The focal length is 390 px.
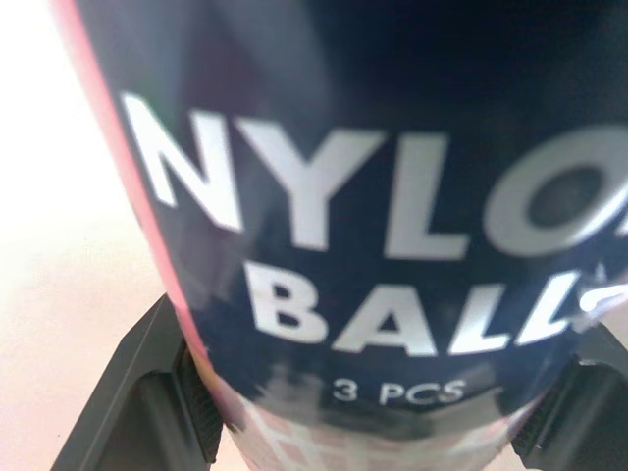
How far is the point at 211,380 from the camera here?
0.06 m

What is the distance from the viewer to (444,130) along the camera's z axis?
0.04 metres

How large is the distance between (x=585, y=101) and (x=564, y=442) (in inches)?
2.14

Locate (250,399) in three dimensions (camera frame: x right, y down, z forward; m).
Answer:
(-0.010, 0.025, 0.057)

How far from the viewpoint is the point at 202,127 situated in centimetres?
4.1

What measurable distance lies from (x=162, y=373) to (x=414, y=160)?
4.8 centimetres

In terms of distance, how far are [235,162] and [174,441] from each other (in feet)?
0.16

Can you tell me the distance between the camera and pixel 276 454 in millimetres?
63

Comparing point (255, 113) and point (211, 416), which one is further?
point (211, 416)

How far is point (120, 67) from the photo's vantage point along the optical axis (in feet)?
0.14

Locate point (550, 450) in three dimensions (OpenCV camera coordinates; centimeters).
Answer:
(3.9, 3.6, 6.3)

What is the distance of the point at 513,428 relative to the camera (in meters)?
0.06

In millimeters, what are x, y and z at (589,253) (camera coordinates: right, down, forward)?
(33, 2, 46)

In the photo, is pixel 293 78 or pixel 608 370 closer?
pixel 293 78

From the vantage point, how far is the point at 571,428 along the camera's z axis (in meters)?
0.06

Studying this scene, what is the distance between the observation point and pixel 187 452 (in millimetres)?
65

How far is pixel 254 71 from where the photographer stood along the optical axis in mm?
36

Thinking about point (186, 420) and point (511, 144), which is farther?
point (186, 420)

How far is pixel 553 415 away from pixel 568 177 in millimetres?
43

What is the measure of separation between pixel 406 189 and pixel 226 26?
23mm

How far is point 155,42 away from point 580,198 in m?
0.05
